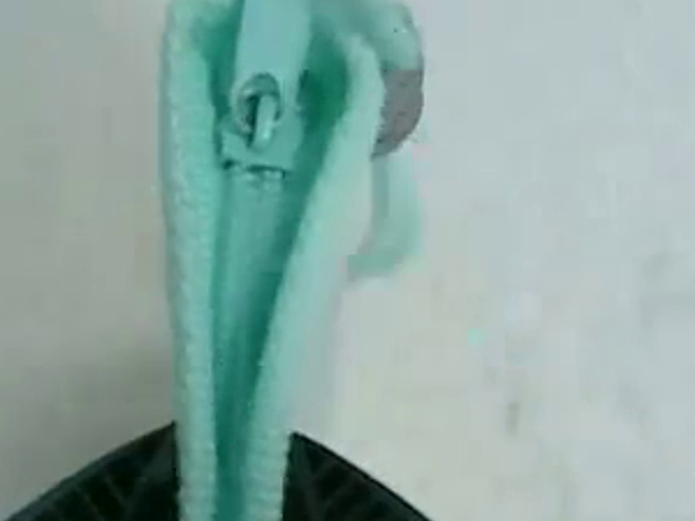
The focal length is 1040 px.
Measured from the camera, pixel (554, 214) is 12.8 in away.
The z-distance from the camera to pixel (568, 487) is 12.2 in.
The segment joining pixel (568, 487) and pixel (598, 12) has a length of 5.8 in.
